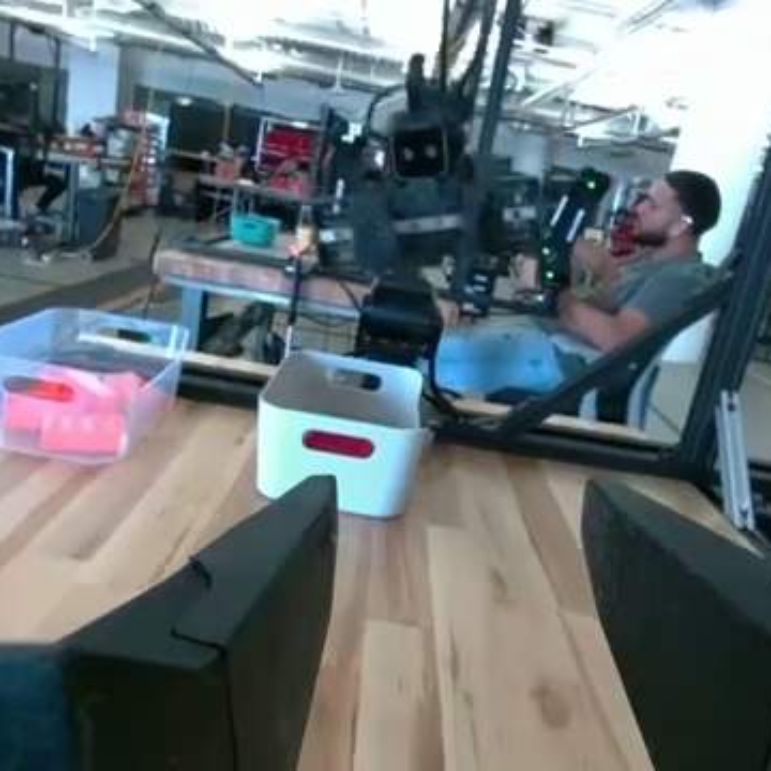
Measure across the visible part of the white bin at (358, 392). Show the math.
Physical size ≈ 13.3 cm
Edges: (258, 417), (424, 449)
Size in the image = √((424 − 258)² + (449 − 417)²) = 169 px
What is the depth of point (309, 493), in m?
0.097
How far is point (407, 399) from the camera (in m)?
0.723
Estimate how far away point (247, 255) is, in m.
1.844
